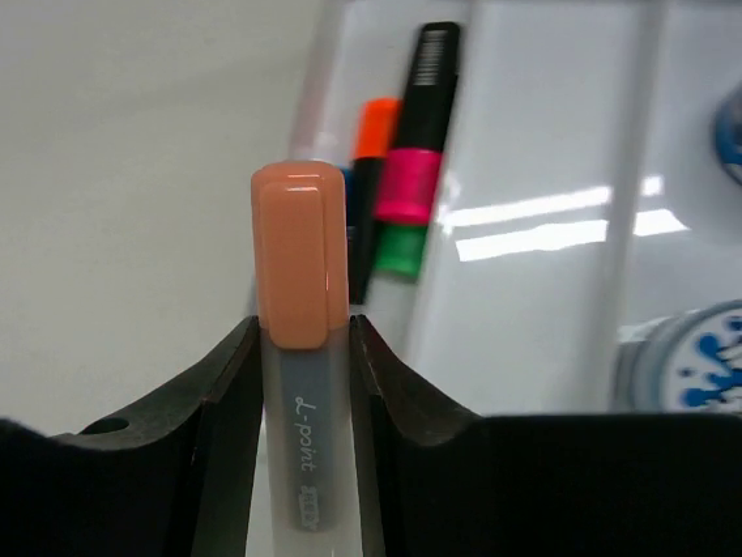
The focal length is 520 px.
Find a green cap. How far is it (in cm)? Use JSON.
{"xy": [397, 254], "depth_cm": 24.9}
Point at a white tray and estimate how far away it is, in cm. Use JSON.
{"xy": [601, 62], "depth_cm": 25.2}
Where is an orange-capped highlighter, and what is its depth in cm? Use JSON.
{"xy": [295, 195], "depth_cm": 11.7}
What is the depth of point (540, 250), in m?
0.243
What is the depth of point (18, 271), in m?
0.337
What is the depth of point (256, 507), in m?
0.265
